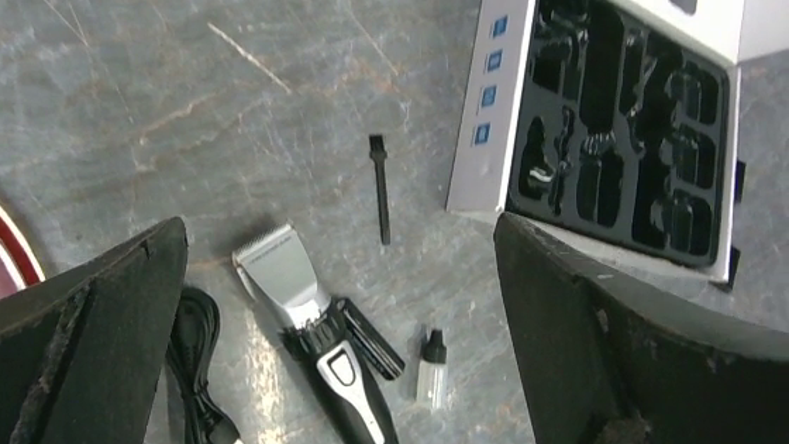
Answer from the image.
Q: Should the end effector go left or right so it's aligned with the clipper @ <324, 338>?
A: left
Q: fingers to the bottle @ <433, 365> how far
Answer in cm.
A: around 28.1cm
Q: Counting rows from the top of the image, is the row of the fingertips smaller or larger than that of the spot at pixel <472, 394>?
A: smaller
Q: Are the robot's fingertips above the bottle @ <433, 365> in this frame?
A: yes
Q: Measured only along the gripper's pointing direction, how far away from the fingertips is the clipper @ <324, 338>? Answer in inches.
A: around 1.8in
